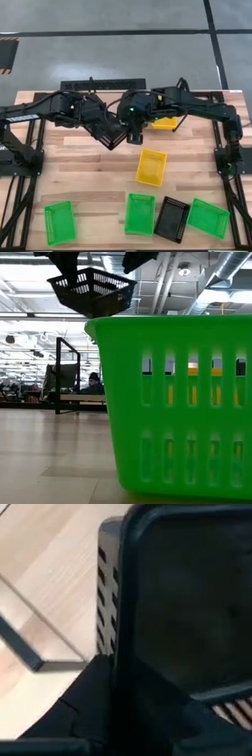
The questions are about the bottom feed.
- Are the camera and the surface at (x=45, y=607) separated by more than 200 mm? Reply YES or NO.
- YES
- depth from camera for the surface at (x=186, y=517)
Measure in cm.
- 9.4 cm
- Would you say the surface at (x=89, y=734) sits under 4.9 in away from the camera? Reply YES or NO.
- YES
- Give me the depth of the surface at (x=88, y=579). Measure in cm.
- 36.7 cm
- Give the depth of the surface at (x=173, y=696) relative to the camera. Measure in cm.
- 7.9 cm
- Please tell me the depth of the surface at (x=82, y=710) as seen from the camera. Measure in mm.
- 70 mm
